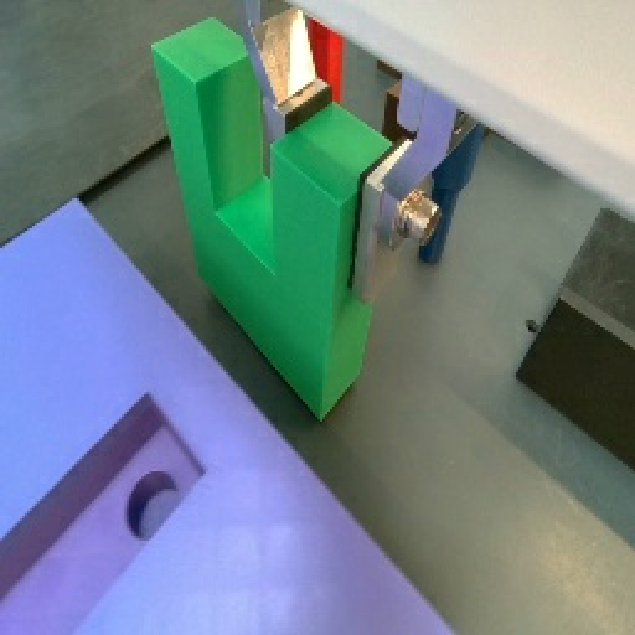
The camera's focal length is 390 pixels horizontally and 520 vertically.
Input: Report the point-to-point distance between the point at column 336, row 95 and the board @ column 150, row 497.
Output: 7.9 inches
Input: What distance is there between the point at column 73, row 147 and the point at column 231, row 375?
Output: 6.9 inches
Input: I'm wondering how far the point at column 613, row 150 is from the point at column 405, row 524.
Output: 5.7 inches
Input: which one closer to camera, the board @ column 150, row 497 or the point at column 224, row 189?
Output: the board @ column 150, row 497
Input: Report the depth value at the point at column 26, row 341.
Output: 5.9 inches
Input: what is distance between the point at column 26, row 341 and the point at column 224, row 189
Output: 3.6 inches
